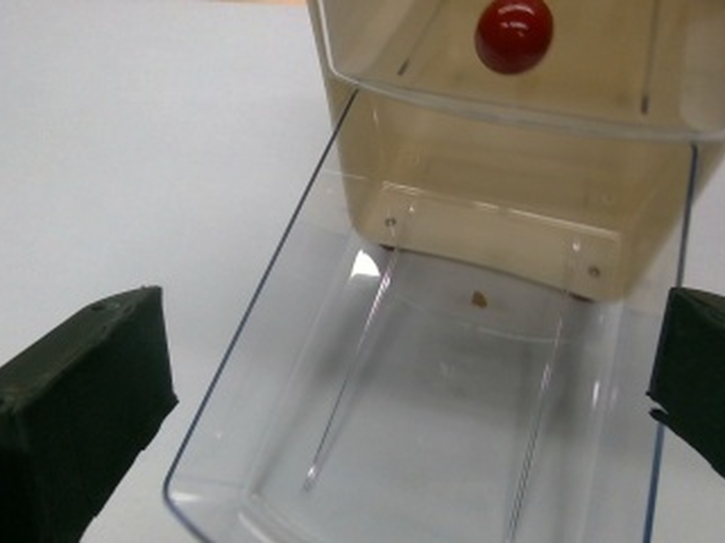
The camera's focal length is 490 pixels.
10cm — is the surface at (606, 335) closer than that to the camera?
No
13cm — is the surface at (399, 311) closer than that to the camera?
No
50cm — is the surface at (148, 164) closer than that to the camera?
Yes
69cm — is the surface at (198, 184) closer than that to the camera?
Yes
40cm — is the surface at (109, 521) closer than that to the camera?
Yes
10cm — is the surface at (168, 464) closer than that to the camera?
No
